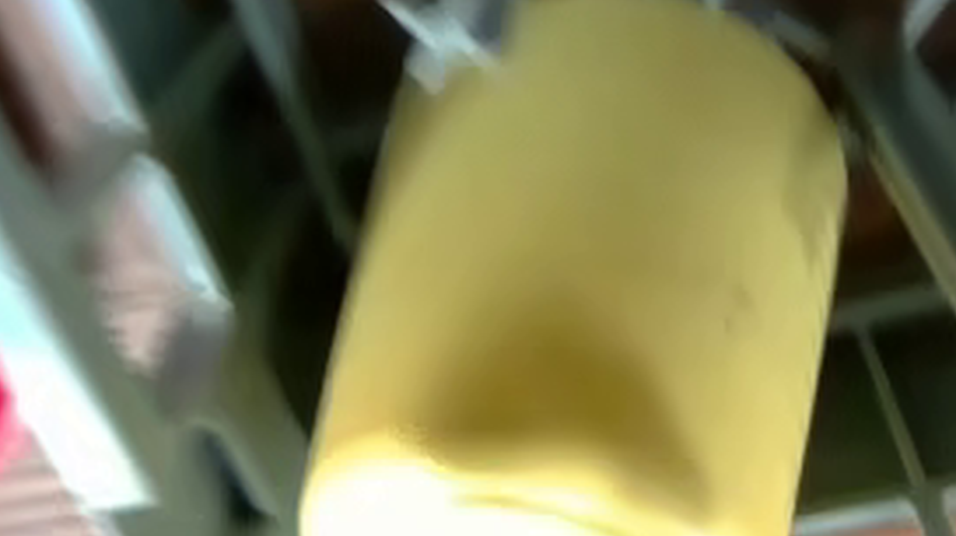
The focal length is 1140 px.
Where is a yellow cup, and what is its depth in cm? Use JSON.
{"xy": [572, 352], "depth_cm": 13.6}
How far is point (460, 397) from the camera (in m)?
0.134
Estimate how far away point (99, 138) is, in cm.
15.2
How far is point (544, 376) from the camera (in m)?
0.134
